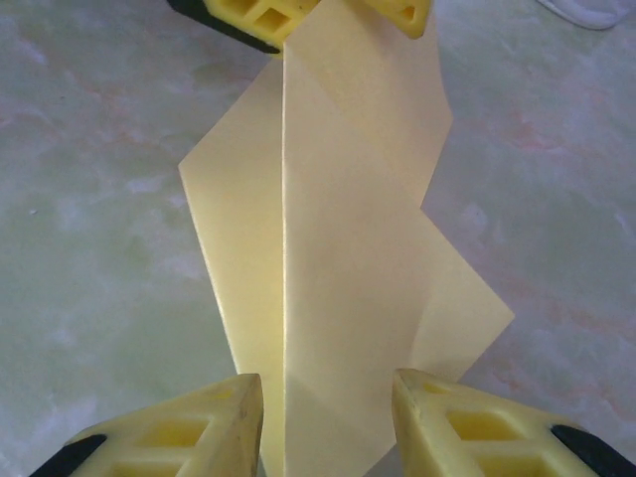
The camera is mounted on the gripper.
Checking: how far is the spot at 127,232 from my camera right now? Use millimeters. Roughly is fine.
The scene depth at the spot at 127,232 is 144 millimeters.
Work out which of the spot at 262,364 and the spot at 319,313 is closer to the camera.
In the comparison between the spot at 262,364 and the spot at 319,313, the closer to the camera is the spot at 319,313.
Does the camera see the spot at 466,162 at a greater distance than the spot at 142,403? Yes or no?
yes
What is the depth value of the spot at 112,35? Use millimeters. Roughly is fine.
The camera's distance to the spot at 112,35 comes out to 181 millimeters.
